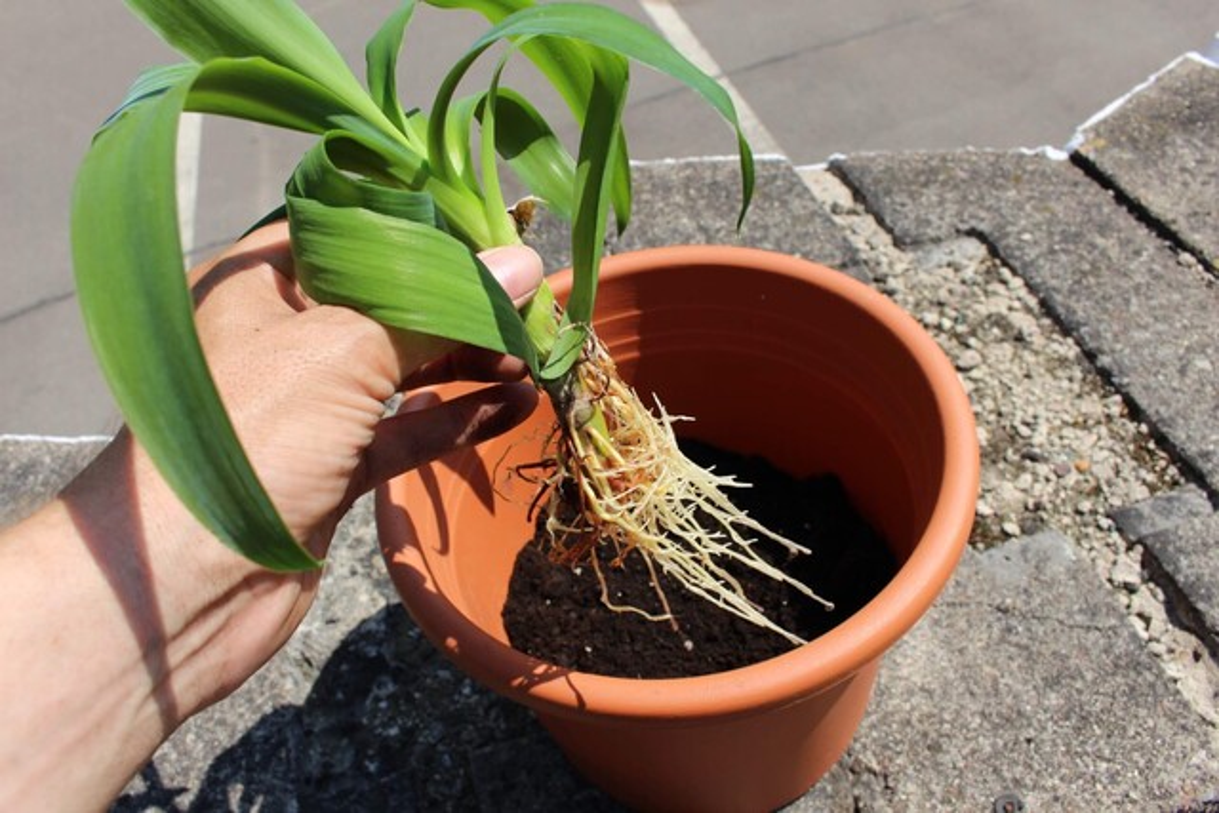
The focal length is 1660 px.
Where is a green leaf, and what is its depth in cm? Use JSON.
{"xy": [160, 326], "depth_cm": 45.4}
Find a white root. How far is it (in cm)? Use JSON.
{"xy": [650, 497], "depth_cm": 60.3}
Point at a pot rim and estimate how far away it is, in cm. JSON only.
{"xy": [778, 669], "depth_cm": 56.4}
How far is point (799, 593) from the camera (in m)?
0.673
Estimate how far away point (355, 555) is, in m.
0.801
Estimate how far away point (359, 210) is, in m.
0.516
